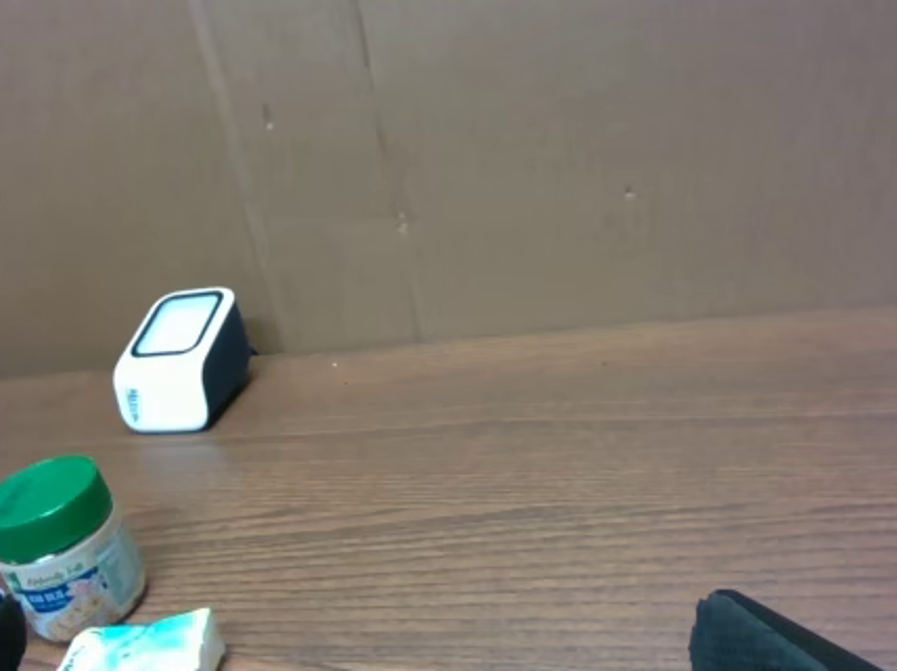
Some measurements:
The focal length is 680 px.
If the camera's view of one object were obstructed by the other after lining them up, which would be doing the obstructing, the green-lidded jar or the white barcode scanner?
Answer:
The green-lidded jar.
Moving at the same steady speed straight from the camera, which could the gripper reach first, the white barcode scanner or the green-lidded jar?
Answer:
The green-lidded jar.
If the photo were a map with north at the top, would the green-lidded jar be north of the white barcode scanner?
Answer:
No.
